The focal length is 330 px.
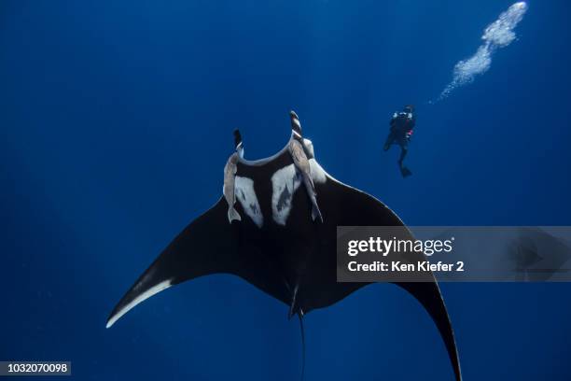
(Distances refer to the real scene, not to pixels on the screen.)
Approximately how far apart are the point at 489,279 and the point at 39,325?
70.8 feet

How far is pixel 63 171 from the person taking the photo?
12008 millimetres

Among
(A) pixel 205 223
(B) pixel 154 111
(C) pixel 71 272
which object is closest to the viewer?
(A) pixel 205 223

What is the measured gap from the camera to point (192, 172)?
11.9m

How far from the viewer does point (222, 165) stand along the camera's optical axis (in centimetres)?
1203

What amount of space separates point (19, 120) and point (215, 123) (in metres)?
7.02

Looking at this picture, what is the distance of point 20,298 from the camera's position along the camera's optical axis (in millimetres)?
14320

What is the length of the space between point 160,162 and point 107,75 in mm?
3247

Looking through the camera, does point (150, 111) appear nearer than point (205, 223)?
No

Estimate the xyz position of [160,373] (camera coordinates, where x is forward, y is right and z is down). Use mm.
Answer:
(14984, -5669, 8241)

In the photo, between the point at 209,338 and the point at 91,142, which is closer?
the point at 91,142

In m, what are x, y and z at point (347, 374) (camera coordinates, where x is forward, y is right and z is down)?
(13.42, 2.51, 7.46)

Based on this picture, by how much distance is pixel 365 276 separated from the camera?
3432mm

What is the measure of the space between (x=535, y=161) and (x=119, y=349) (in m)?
19.6

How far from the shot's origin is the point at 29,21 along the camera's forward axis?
10289 millimetres

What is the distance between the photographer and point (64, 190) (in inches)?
480

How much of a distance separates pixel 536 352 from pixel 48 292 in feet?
76.1

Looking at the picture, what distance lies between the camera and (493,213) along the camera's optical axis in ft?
48.0

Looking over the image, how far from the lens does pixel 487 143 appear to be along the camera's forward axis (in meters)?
13.3

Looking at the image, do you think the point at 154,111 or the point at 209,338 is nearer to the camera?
the point at 154,111

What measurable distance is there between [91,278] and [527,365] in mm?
21029

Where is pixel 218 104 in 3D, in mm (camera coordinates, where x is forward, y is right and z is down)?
(11172, -2247, -2907)

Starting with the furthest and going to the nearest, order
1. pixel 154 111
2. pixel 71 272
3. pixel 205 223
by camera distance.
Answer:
pixel 71 272 → pixel 154 111 → pixel 205 223
